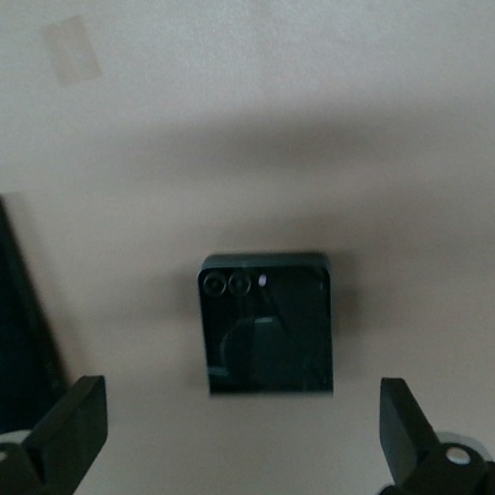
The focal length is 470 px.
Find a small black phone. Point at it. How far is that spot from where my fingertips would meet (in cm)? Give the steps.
Where the fingertips would meet: pixel (244, 388), depth ≈ 16.4 cm
Small black phone: pixel (265, 302), depth ≈ 23.7 cm
Ahead = object depth - fingertip depth = 23.7 - 16.4 = 7.3 cm
Right of the fingertips ≈ 0.6 cm
Down from the fingertips ≈ -1.6 cm
Total distance = √(ahead² + right² + down²) = √(7.3² + 0.6² + (-1.6)²) = 7.5 cm
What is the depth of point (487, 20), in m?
0.22
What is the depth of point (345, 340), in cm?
27.1
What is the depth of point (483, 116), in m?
0.23
